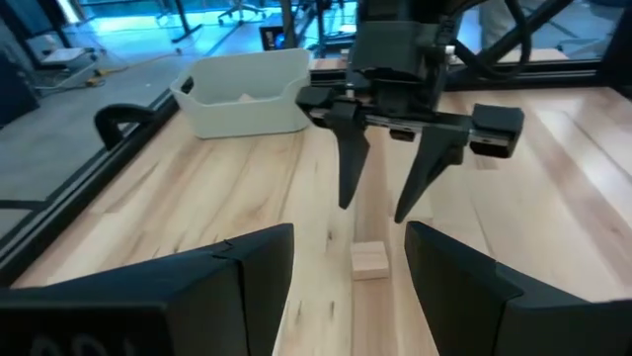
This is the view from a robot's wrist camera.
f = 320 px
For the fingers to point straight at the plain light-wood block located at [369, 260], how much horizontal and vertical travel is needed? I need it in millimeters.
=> right by 33 millimeters / down by 103 millimeters
